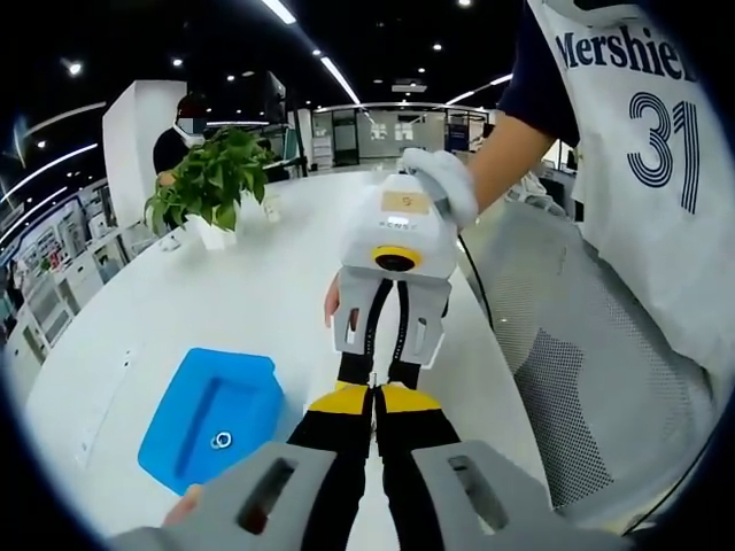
Need depth of the potted plant seen at (208, 177) from the camera. 1.4 ft or so.
How do pixel (536, 269) and pixel (391, 136) compare, which is closer to the camera? Pixel (536, 269) is nearer.
How do pixel (486, 348) and pixel (453, 126) compare, which is closer to the camera? Pixel (486, 348), it seems.
Which is farther out, pixel (285, 319) or pixel (302, 103)? It would be pixel (302, 103).
Looking at this photo, what's the depth of pixel (250, 124)? It's 14.1 ft away.
